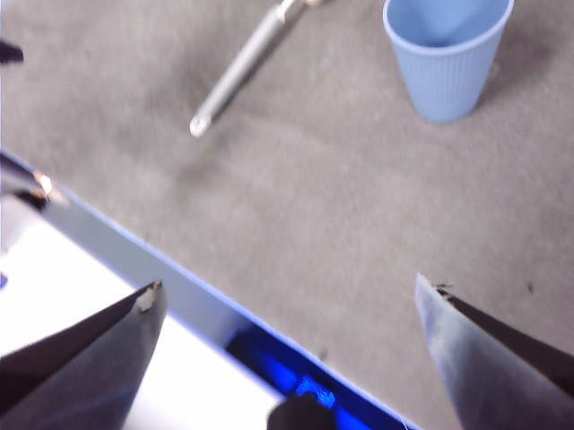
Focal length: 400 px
Determine the displacement, expressed in the gripper frame, that brings the fingertips to the cup near (448,58). 10.6 centimetres to the right, 7.1 centimetres up and 18.1 centimetres forward
